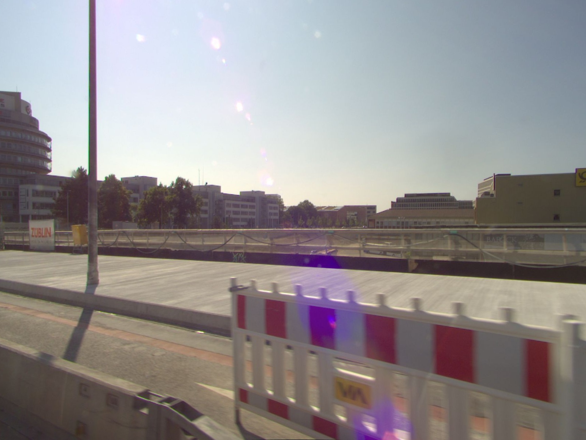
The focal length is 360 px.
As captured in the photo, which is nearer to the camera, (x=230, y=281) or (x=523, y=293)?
(x=523, y=293)

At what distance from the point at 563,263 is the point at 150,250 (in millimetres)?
14823

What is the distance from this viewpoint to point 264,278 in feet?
29.6

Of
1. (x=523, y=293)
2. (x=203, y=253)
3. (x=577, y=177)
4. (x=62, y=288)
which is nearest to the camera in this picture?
(x=523, y=293)

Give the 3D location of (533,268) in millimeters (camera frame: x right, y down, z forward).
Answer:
(5666, 1106, 8421)

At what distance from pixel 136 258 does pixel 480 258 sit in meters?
12.6

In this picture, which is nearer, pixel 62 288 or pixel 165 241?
pixel 62 288

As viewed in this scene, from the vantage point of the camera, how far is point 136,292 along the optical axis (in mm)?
7442

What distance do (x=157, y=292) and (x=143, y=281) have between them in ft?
5.38

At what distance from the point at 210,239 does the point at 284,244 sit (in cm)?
350

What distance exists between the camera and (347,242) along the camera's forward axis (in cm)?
1091

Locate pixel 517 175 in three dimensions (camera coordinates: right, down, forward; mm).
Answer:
(48575, -9182, 77659)

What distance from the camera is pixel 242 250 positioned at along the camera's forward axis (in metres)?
13.2

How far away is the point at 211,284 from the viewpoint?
27.2 feet

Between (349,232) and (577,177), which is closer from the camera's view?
(349,232)

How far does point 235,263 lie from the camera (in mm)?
12164

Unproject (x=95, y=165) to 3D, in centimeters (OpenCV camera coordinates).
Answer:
(-475, -126, 871)

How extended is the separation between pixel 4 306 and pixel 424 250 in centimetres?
992

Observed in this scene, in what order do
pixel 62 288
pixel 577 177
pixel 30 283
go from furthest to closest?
pixel 577 177 > pixel 30 283 > pixel 62 288

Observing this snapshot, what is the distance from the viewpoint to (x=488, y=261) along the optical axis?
8.91 meters

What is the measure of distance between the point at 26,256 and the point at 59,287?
10.7 meters

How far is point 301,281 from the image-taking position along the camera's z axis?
8375mm

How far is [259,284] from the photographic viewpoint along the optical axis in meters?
8.14
